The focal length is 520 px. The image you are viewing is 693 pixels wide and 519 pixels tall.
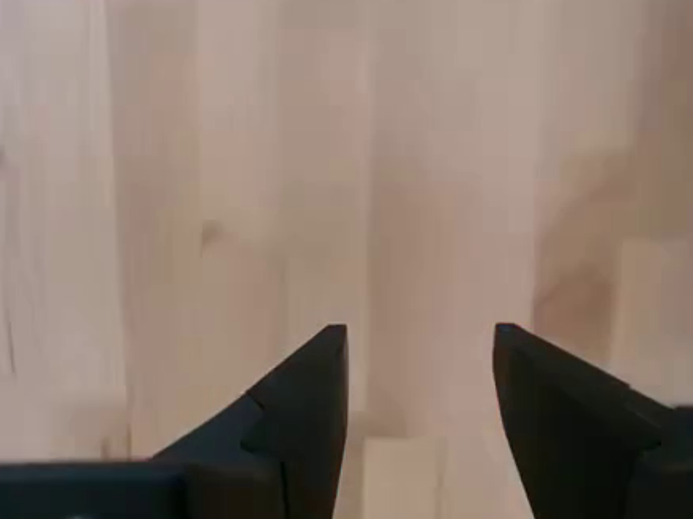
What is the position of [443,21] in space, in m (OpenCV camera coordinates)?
(0.052, -0.127, 0.274)

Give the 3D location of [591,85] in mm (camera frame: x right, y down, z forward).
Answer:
(133, -95, 273)

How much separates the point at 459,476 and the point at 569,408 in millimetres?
255

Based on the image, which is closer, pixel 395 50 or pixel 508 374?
pixel 508 374

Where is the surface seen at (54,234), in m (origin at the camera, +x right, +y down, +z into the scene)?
(-0.169, -0.014, 0.311)

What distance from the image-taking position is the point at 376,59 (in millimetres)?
279

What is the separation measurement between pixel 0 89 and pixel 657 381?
0.406 m

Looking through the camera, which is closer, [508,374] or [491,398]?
[508,374]

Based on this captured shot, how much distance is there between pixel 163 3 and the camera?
284 mm

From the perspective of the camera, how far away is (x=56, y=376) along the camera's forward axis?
31.9 centimetres

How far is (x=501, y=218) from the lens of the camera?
28.6 cm

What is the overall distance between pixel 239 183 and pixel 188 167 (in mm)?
30

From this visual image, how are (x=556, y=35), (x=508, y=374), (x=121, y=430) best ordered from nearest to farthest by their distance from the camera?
(x=508, y=374) → (x=556, y=35) → (x=121, y=430)

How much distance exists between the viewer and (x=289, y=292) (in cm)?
30.0

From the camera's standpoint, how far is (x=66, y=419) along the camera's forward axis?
32.1 cm

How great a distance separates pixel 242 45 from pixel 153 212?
0.348ft

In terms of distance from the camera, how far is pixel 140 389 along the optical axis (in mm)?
314

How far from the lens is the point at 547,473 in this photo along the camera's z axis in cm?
8.0

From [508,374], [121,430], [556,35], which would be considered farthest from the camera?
[121,430]

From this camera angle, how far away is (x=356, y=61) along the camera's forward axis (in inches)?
11.03

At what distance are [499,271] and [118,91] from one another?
236 mm

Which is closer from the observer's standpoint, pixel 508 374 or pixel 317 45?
pixel 508 374

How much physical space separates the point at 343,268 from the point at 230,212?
72 mm
